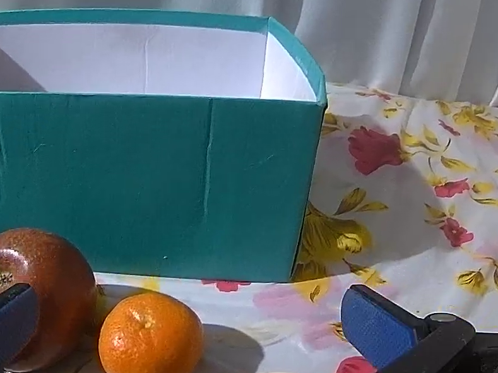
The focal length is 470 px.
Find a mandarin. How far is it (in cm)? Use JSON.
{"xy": [150, 335], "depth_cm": 18.8}
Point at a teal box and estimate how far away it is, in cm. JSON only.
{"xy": [157, 141], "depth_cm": 21.8}
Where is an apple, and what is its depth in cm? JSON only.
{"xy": [38, 258], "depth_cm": 19.3}
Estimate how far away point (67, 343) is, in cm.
18.6
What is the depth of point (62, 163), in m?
0.23
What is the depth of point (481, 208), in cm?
33.3
